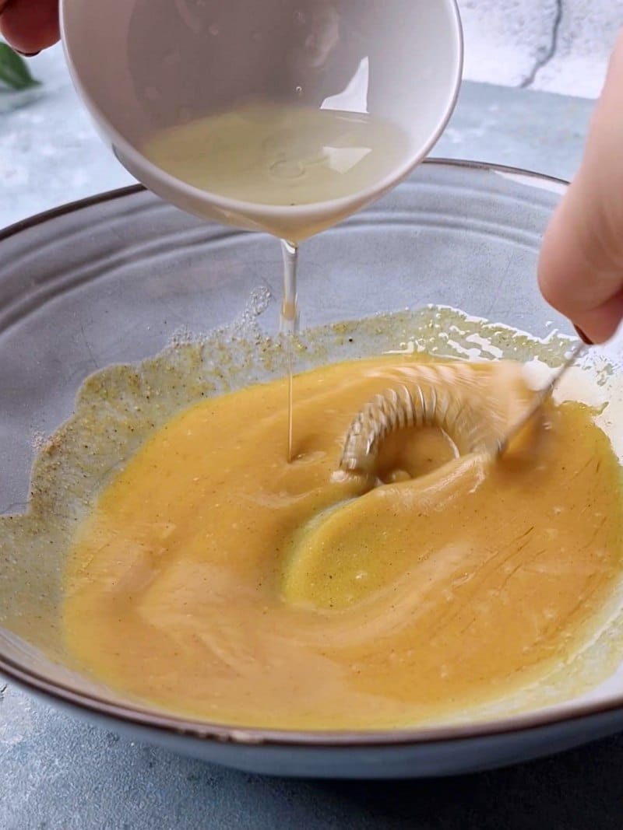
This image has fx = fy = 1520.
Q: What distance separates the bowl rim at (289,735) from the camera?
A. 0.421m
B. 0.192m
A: A
